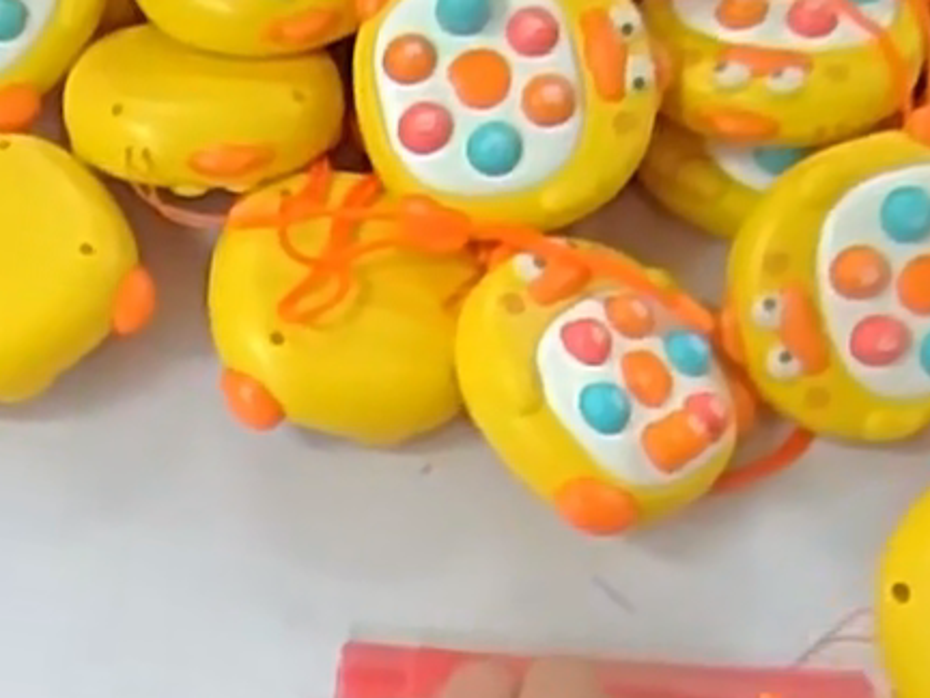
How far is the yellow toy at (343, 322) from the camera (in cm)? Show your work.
Edge pixels: (207, 270), (481, 270)
True span ≈ 8.1 cm
Span in the image = 481 − 207 = 274 px
Focal length ≈ 1520 px
Depth = focal length × true span ÷ span in the image = 1520 × 8.1 ÷ 274 = 44.9 cm
